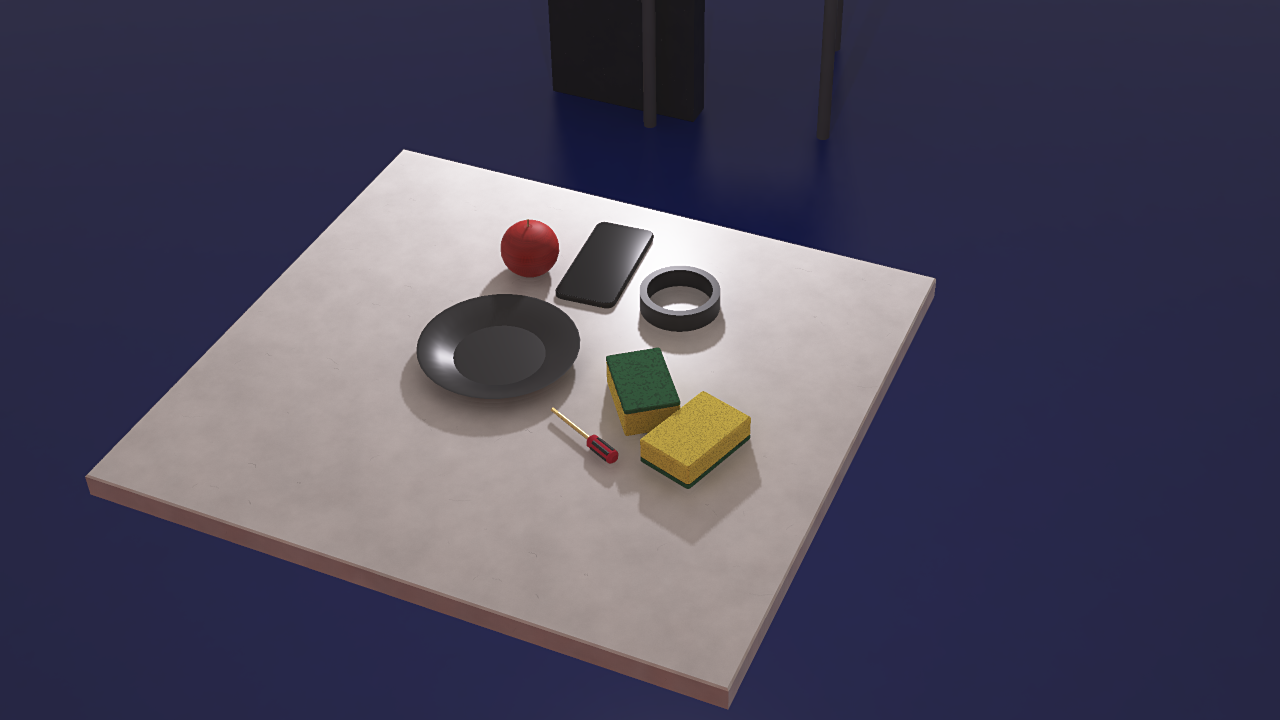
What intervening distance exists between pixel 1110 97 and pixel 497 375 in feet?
7.792

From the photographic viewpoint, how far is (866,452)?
2.985m

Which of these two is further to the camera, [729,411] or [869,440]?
[869,440]

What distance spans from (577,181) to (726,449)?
1916mm

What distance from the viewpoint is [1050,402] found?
3.076 m

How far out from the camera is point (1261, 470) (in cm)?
293.5

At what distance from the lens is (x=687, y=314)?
1.941 meters

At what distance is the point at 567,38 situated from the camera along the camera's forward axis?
379.6 cm

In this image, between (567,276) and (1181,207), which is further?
(1181,207)

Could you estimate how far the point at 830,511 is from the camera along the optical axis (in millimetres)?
2877

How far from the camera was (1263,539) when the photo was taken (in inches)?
110.74

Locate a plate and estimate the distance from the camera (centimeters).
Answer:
(498, 346), 193.5 centimeters

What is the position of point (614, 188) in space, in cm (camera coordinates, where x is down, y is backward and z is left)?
(-35.9, -360.8, 5.3)

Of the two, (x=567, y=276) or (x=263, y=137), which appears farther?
(x=263, y=137)

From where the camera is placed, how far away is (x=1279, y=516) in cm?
285.2

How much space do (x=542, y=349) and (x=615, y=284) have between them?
138 mm

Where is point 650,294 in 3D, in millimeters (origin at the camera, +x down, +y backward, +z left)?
(-76, -2001, -12)

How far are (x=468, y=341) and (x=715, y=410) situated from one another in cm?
31.3
